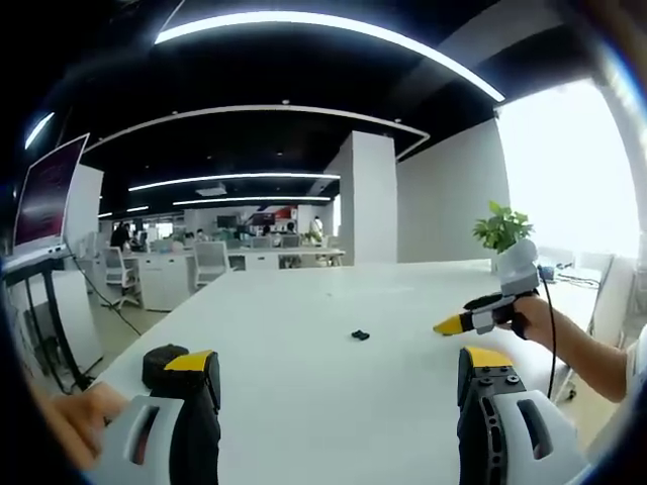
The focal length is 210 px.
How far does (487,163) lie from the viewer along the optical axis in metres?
2.135

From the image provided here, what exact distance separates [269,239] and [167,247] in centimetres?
230.1

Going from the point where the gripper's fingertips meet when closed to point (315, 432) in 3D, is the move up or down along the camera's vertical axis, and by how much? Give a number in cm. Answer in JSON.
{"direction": "down", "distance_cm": 12.7}

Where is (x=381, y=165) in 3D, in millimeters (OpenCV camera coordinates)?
(811, -1483, 3355)

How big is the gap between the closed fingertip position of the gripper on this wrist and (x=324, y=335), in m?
0.284

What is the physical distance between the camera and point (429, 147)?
3279 millimetres

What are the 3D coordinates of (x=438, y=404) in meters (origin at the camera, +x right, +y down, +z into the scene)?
(0.121, 0.175, 0.179)

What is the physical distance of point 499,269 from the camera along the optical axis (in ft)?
0.873

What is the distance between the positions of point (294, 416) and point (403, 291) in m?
0.594

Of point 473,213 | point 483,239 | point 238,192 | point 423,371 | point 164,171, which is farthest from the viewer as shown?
point 238,192

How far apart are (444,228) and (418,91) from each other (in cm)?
214.6

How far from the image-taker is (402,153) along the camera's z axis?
3.858 meters

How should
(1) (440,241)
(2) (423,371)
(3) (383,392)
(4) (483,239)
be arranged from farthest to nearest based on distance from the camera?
(1) (440,241)
(4) (483,239)
(2) (423,371)
(3) (383,392)

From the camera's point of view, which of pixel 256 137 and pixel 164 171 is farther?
pixel 164 171

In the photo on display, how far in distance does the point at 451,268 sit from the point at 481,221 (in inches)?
13.10

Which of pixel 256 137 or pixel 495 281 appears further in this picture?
pixel 256 137

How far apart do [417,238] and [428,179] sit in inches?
45.10

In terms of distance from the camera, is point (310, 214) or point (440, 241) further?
point (310, 214)

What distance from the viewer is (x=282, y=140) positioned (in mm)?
3577

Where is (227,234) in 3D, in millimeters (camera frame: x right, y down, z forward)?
(-2734, -462, 5054)

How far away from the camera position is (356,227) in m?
3.341

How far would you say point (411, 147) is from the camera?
3.515m

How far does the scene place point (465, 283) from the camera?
29.75 inches

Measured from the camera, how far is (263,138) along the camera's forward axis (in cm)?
341.1

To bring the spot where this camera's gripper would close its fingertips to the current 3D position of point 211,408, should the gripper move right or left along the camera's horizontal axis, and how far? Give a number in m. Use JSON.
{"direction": "left", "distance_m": 0.050}

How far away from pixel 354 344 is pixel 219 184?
6.011 metres

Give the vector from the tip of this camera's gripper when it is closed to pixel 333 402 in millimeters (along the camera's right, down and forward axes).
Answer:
(2, 123, 80)
